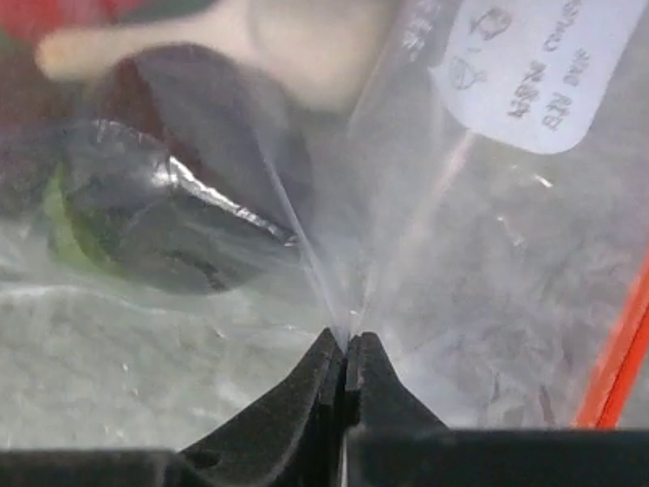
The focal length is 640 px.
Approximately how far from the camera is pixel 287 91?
22.0cm

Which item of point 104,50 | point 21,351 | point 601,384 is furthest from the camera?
point 104,50

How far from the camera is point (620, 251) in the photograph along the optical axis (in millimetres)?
192

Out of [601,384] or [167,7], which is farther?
[167,7]

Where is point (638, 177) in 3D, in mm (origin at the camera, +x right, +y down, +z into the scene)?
(100, -21, 195)

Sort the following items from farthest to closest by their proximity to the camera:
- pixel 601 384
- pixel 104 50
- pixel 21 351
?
1. pixel 104 50
2. pixel 21 351
3. pixel 601 384

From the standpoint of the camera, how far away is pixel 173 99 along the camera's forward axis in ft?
0.729

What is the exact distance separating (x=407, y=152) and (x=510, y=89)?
4.0cm

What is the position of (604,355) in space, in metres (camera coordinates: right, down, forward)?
(0.086, 0.034, 0.188)

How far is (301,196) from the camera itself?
211 mm

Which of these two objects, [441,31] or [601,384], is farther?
[441,31]

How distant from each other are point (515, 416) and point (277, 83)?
0.134 m

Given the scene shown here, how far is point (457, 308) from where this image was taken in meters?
0.196

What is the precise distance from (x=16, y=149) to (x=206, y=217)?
7.0 cm

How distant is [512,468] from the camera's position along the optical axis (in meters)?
0.035

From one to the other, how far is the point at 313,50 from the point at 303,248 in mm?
69

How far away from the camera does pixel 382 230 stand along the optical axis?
206mm

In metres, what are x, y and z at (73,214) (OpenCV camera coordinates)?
(-0.082, -0.009, 0.216)

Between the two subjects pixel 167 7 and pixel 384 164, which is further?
pixel 167 7

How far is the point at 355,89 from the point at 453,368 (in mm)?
98

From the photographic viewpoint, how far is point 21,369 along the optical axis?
20.6 centimetres

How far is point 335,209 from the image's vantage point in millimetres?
210
